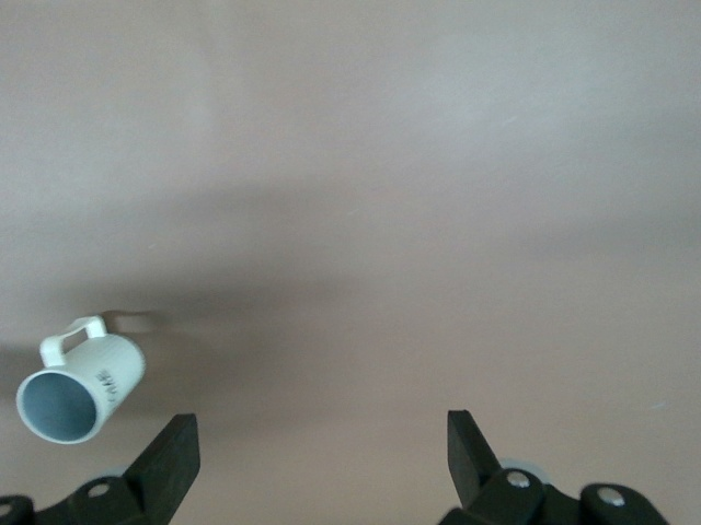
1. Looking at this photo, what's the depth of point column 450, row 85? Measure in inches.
That's 17 in.
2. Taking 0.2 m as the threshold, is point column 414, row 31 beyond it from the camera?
yes
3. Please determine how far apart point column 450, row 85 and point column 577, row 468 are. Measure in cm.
roughly 50 cm
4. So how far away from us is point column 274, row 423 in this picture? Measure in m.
Maybe 0.53 m.
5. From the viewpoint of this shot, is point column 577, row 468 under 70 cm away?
yes
